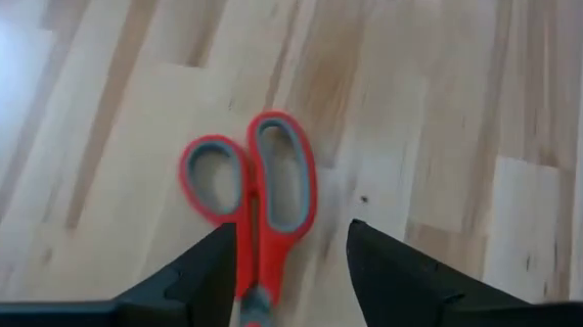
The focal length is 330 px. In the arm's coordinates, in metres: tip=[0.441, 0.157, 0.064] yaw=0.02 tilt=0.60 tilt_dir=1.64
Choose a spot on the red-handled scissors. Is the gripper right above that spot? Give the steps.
Red-handled scissors: at (259, 269)
Going straight down, the gripper lands at: (292, 247)
Offset right in the image ≈ -0.017 m
Offset up in the image ≈ -0.011 m
Image right, in the arm's axes = (cos(yaw), sin(yaw)) = (cos(0.02), sin(0.02)) = (1.000, 0.020)
Image up, in the arm's axes = (-sin(yaw), cos(yaw)) = (-0.020, 1.000)
Move = offset right * image right + offset up * image up = -0.017 * (1.000, 0.020) + (-0.011) * (-0.020, 1.000) = (-0.017, -0.011) m
New position = tip + move = (0.441, 0.157) + (-0.017, -0.011) = (0.424, 0.146) m
Distance to move = sqrt((-0.017)^2 + (-0.011)^2) = 0.02025 m
Lined up (within 0.02 m)? 0.02025 >= 0.02, so no
